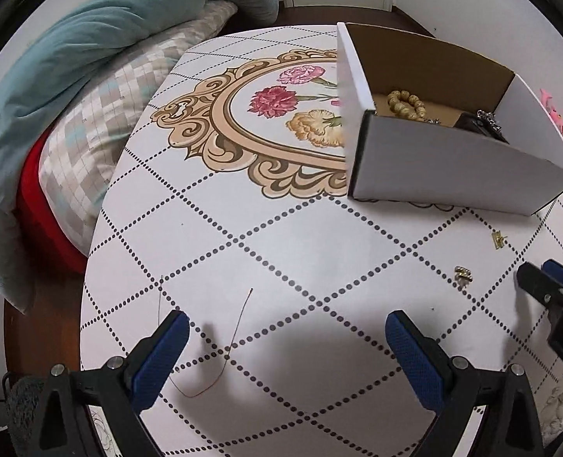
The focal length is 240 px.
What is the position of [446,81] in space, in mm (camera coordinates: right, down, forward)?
(146, -136, 146)

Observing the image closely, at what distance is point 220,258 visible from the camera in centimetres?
14.3

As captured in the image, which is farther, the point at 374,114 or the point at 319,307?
the point at 319,307

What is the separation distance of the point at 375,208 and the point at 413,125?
0.068m

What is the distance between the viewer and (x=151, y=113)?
21.8 centimetres

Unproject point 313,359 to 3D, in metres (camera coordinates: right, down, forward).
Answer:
(0.017, 0.071, 0.114)

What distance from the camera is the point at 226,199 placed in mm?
158

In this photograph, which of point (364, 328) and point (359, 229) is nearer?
point (364, 328)

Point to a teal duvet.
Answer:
[50, 79]

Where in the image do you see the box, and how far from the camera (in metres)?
[451, 172], 0.103 metres

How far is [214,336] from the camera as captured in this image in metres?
0.125

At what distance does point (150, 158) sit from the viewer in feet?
0.615

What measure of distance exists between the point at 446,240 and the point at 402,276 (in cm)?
4.2

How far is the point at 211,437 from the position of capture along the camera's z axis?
9.9 cm

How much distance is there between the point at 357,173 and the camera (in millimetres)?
121

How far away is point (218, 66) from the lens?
0.236 m

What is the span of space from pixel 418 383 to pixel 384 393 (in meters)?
0.047

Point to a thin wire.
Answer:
(234, 333)

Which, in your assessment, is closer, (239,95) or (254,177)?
(254,177)

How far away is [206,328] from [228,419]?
5.9 centimetres

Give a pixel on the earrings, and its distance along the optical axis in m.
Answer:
(463,274), 0.117 m
